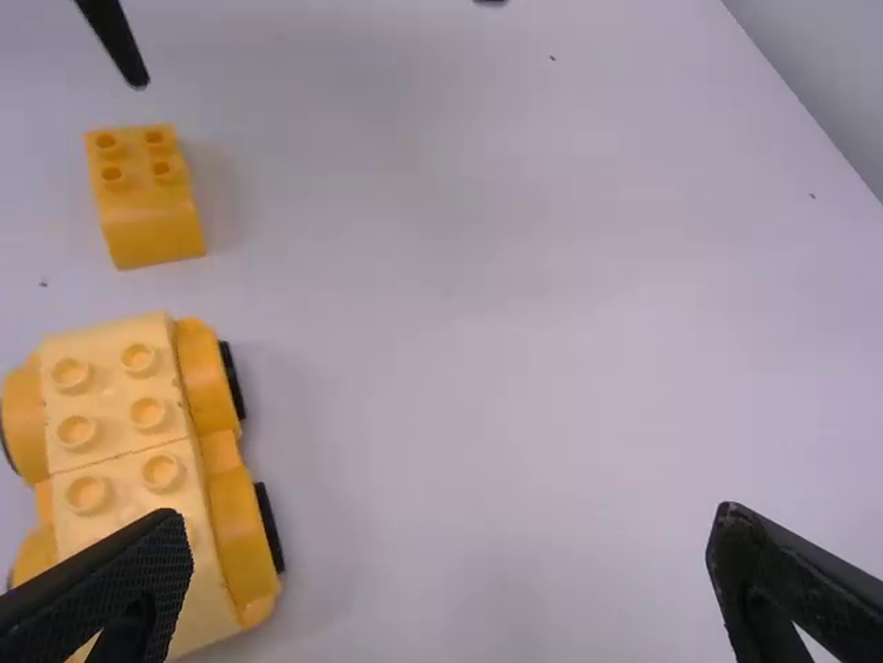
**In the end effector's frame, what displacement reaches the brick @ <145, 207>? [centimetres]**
10.6 left, 3.1 up and 12.0 forward

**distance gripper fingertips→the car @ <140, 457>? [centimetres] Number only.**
8.5

